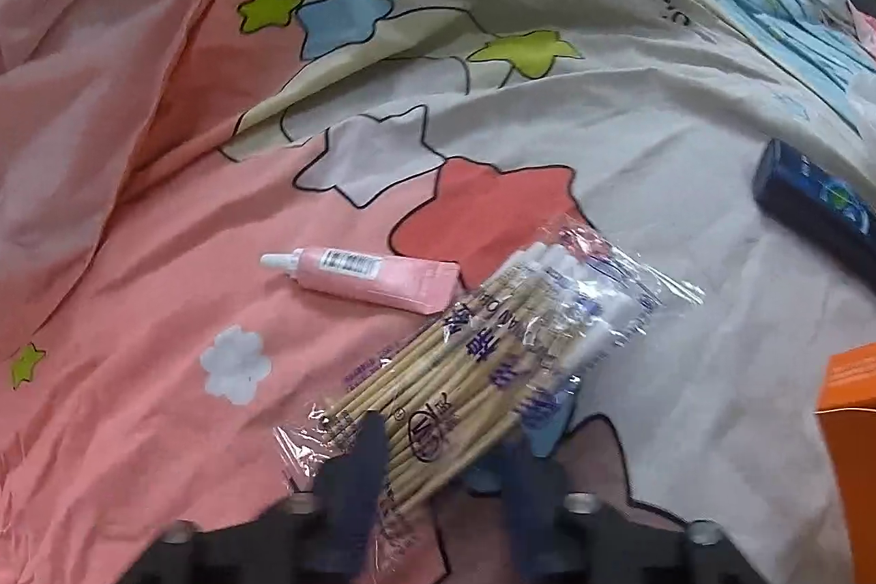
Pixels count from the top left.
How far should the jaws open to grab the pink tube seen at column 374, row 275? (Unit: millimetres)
About 18 mm.
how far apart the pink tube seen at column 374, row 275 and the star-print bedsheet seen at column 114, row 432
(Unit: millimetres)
About 126 mm.
